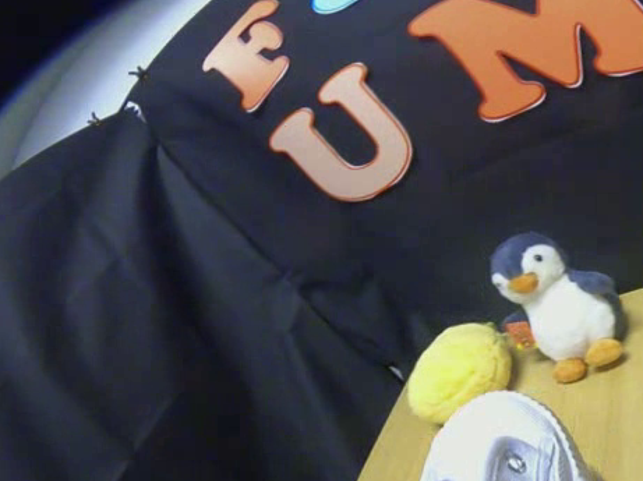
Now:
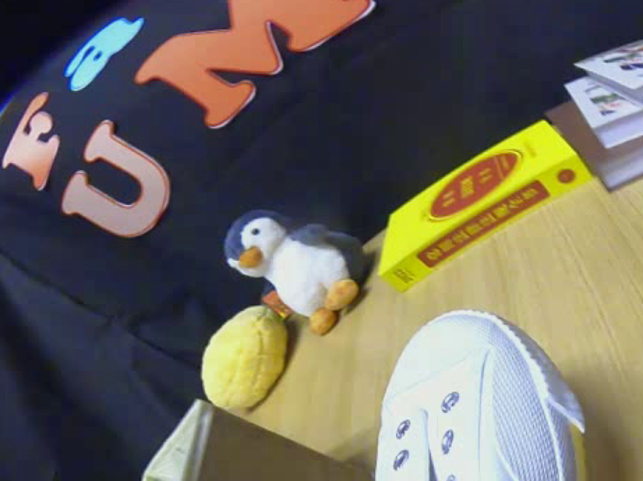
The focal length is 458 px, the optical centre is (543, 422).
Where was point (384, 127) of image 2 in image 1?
out of view
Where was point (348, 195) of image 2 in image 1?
[603, 245]
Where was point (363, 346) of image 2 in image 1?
[634, 418]
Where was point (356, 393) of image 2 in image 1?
[629, 467]
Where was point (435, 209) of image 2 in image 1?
out of view
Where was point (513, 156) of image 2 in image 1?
out of view
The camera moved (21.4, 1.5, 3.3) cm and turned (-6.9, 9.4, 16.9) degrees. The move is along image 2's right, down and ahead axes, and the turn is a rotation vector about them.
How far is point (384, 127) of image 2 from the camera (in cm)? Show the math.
Match in image 1: out of view, so can't triangulate
Estimated depth: about 56.5 cm
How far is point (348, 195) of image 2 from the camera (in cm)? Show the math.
Match in image 1: (603, 245)
Lens distortion: too large to triangulate
Estimated depth: about 68.7 cm
